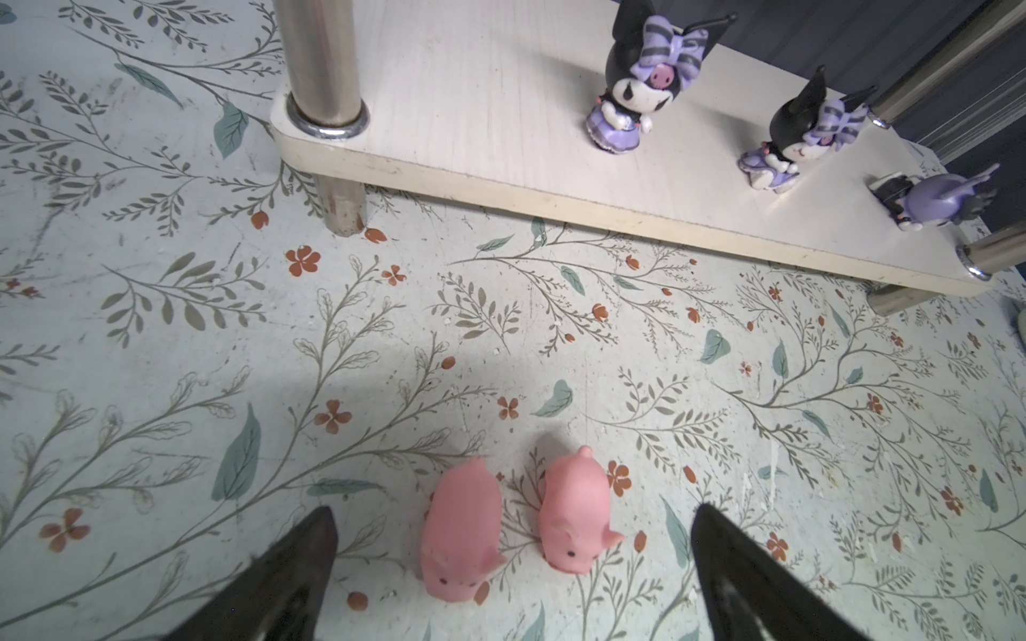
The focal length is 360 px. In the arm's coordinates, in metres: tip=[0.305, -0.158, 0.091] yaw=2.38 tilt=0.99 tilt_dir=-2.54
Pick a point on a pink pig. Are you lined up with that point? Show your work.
Pink pig: at (461, 557)
Where the gripper would land, going straight down: (469, 529)
Offset right in the picture: about -0.003 m
Offset up in the picture: about -0.008 m
Picture right, in the arm's axes = (cos(yaw), sin(yaw)) = (cos(2.38), sin(2.38)) = (-0.724, 0.690)
Picture up, in the arm's axes = (-sin(yaw), cos(yaw)) = (-0.690, -0.724)
Move = offset right * picture right + offset up * picture up = -0.003 * (-0.724, 0.690) + (-0.008) * (-0.690, -0.724) = (0.008, 0.004) m
Target = tip + move = (0.305, -0.158) + (0.008, 0.004) = (0.313, -0.154) m
Distance to move = sqrt(0.008^2 + 0.004^2) = 0.009 m
Lined up (within 0.02 m)? 0.009 < 0.02, so yes
